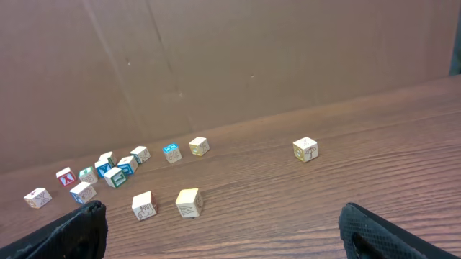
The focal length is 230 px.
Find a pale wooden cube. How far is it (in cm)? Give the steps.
Pixel: (189, 201)
Endpoints: (189, 189), (189, 217)
Size in the image = 217 - 189 = 28 px
Actual size ~ 4.2 cm
Depth = focal length * actual size / size in the image = 230 * 4.2 / 28 = 34.5 cm
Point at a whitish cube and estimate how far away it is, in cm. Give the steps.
Pixel: (199, 146)
Endpoints: (195, 138), (203, 154)
Size in the image = sqrt((203 - 195)**2 + (154 - 138)**2) = 18 px
Actual size ~ 4.0 cm
Depth = focal length * actual size / size in the image = 230 * 4.0 / 18 = 51.1 cm
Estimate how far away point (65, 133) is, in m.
0.69
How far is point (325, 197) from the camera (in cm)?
33.0
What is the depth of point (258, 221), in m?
0.32
